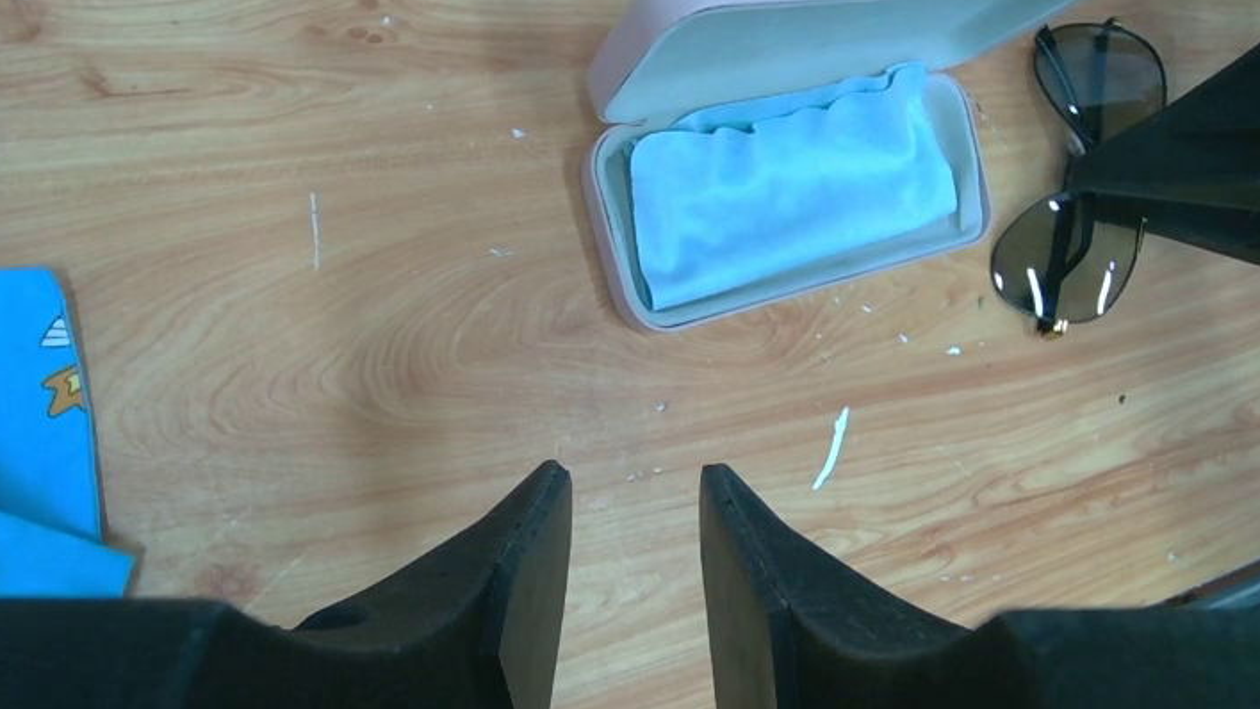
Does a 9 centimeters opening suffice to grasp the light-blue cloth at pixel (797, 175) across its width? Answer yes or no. yes
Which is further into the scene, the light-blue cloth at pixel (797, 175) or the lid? the light-blue cloth
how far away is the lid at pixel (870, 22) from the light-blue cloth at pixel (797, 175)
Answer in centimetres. 5.9 centimeters
